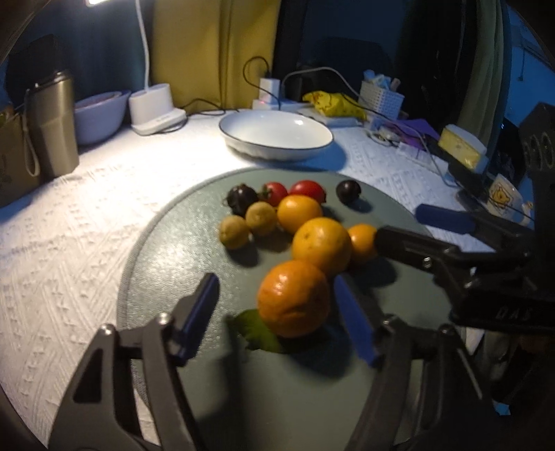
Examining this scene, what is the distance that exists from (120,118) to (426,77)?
3.972 ft

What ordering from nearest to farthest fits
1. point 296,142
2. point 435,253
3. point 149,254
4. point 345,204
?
1. point 435,253
2. point 149,254
3. point 345,204
4. point 296,142

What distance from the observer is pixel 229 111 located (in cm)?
43.3

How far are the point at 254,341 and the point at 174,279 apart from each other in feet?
0.230

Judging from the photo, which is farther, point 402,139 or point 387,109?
point 387,109

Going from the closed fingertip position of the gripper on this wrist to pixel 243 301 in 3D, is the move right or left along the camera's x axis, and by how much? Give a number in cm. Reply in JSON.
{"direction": "left", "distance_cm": 2.1}

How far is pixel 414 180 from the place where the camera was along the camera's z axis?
12.07 inches

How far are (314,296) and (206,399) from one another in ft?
0.281

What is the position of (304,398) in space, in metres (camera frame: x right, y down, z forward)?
(0.017, 0.100, 0.091)

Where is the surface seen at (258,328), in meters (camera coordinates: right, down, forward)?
(-0.010, 0.062, 0.117)

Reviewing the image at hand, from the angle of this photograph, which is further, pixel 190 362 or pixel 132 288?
pixel 132 288

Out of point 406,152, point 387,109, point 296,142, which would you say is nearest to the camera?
point 296,142

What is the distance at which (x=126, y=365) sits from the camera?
5.4 cm

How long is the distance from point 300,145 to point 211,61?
0.274 m

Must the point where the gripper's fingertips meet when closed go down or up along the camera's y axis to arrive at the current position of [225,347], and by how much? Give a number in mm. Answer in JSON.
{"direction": "down", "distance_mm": 38}

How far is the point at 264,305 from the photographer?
10.2 cm

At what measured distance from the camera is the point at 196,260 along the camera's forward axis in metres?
0.151

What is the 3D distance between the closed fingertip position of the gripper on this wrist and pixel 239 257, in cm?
4.0

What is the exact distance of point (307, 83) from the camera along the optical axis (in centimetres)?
42.2

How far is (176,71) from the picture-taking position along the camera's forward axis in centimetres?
32.1

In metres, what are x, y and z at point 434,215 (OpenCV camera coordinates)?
(0.142, -0.008, 0.151)

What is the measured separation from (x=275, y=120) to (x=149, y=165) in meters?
0.237

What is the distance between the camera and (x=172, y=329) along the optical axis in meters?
0.067

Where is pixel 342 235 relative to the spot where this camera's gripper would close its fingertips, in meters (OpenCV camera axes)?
(0.044, -0.027, 0.004)

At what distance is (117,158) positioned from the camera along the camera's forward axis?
0.800 feet

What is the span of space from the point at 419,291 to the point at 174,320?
187 millimetres

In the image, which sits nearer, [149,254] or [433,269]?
[433,269]
